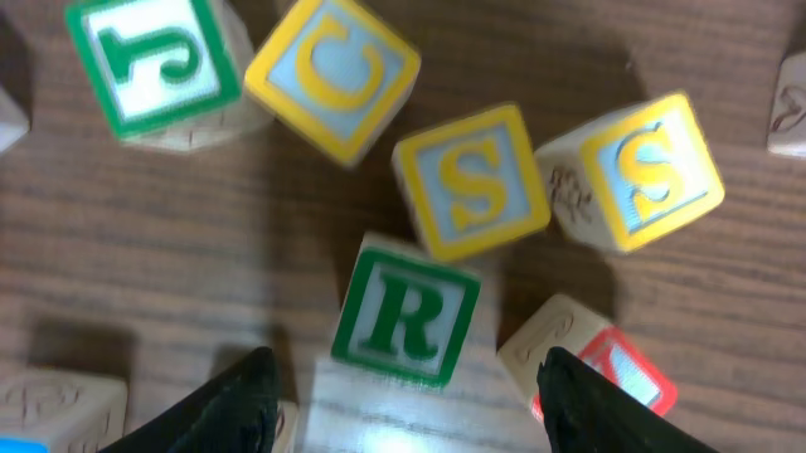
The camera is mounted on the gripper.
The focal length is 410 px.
Using the green cube near column 412, row 296 as the anchor, which vertical direction in the image is the yellow cube near column 331, row 73? Answer up or down. Answer in JSON.
=> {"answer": "up"}
Check this for me: is the green cube near column 412, row 296 narrower than 59 millimetres? Answer in JSON.
=> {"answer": true}
